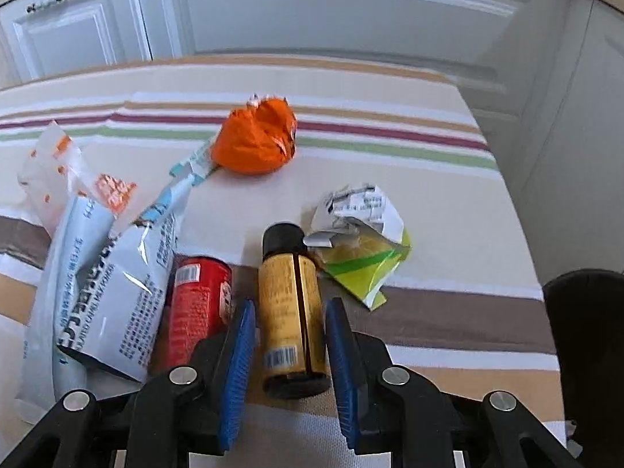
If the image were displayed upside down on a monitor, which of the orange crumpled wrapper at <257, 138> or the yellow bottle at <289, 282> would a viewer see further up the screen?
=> The yellow bottle.
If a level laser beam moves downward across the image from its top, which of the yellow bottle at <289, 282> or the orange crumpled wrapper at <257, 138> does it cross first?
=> The orange crumpled wrapper.
